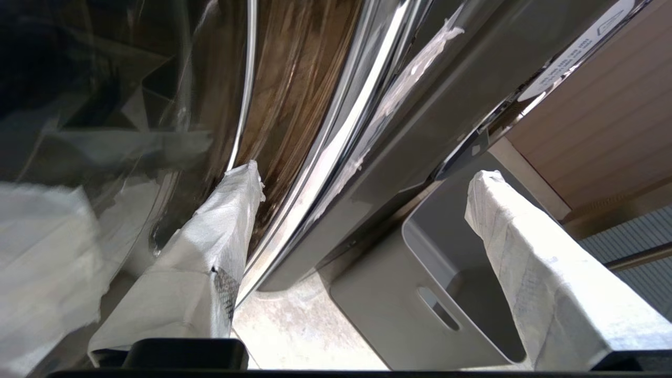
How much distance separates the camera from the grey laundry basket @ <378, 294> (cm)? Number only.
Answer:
58.1
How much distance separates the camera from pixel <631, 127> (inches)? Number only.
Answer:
42.5
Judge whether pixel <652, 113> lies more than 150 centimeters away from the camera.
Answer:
no
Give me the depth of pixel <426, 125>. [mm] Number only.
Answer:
280
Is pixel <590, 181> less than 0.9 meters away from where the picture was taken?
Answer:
no
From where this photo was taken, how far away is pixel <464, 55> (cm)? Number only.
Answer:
22.8
